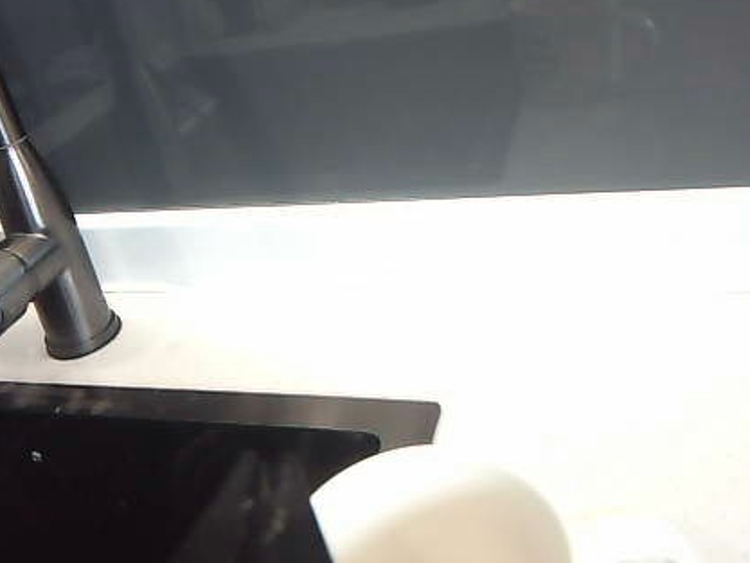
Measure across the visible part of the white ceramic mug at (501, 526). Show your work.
Real span ≈ 10.3 cm
Edge pixels: (321, 526), (671, 526)
Span in the image = 671 - 321 = 350 px
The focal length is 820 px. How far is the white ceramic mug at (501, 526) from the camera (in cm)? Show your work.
Distance = focal length × real span / span in the image = 820 × 10.3 / 350 = 24.1 cm
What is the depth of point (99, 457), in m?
0.440
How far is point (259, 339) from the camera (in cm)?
49.7
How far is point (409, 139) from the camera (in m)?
0.482
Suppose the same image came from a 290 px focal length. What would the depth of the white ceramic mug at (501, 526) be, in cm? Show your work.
Distance = focal length × real span / span in the image = 290 × 10.3 / 350 = 8.5 cm
